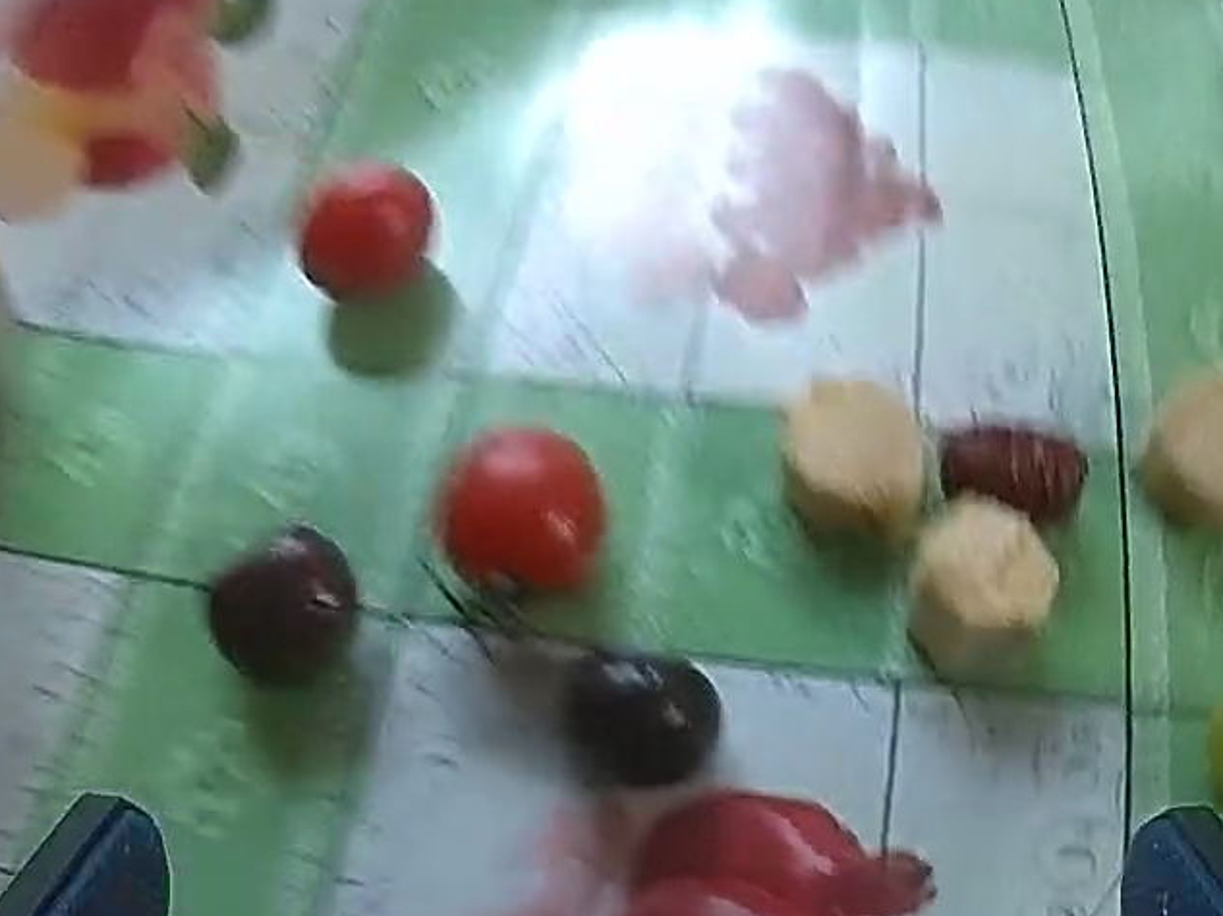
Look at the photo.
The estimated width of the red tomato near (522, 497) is 0.030 metres.
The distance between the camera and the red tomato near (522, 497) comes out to 0.212 metres.
